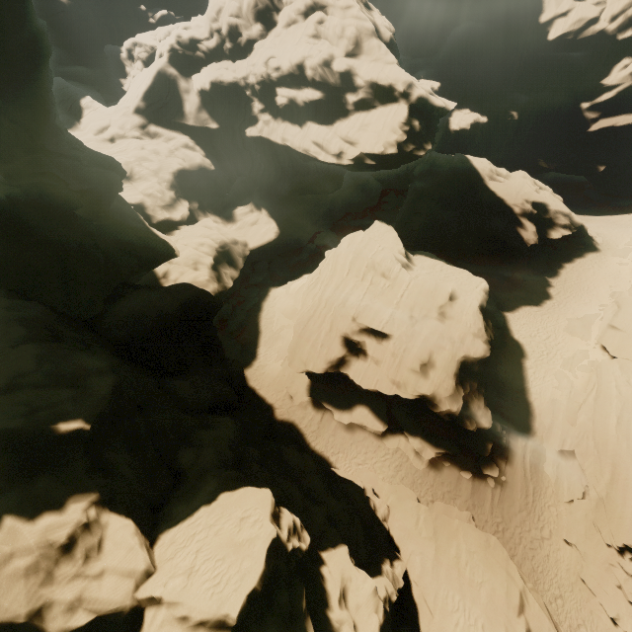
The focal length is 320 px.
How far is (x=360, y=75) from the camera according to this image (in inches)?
1304

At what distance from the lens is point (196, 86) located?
38531mm

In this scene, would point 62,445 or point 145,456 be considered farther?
point 145,456

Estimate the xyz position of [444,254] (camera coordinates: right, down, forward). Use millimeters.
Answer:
(16516, -7910, 40500)

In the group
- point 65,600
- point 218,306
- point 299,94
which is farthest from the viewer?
point 299,94

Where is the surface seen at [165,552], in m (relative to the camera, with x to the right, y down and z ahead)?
(-4.74, 7.45, 9.95)

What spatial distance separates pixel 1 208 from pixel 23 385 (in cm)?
1060

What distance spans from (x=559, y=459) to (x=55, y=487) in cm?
2828

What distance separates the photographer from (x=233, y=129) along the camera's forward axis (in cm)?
3922

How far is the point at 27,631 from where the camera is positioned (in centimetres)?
823

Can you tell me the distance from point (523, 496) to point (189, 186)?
42854 millimetres

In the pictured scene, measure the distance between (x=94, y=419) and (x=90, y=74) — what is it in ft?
202

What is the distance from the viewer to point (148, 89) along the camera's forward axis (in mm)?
38906

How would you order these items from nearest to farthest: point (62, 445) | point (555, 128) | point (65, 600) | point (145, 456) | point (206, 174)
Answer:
point (65, 600) → point (62, 445) → point (145, 456) → point (206, 174) → point (555, 128)

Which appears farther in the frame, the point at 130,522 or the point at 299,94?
the point at 299,94

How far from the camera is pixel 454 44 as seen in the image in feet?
187

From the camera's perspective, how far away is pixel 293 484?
14.6 m

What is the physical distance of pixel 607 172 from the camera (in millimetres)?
52281

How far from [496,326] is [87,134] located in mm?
47897

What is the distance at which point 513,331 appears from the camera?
29.9 m

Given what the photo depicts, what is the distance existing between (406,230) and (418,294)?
20047 millimetres

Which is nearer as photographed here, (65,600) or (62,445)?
(65,600)

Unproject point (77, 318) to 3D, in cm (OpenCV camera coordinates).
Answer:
(-1298, 13, 1720)
